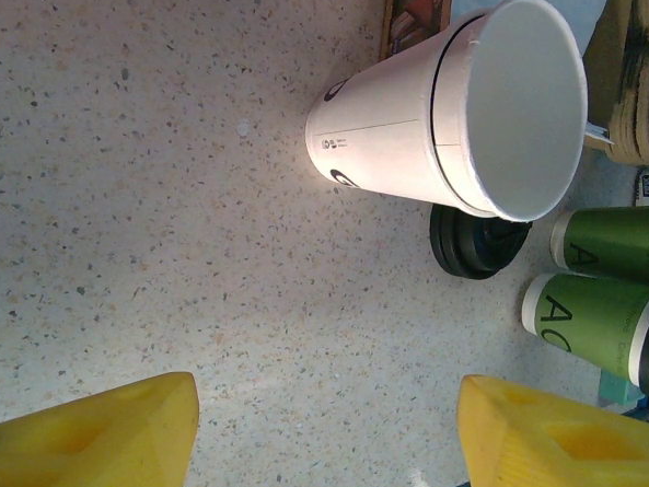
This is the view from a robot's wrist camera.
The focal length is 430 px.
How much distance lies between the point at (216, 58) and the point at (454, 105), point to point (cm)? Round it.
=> about 14 centimetres
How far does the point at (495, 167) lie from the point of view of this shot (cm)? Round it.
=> about 17 centimetres
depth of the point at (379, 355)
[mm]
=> about 317 millimetres
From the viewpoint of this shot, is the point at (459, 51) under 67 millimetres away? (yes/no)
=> no
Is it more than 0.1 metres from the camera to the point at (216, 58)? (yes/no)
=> yes
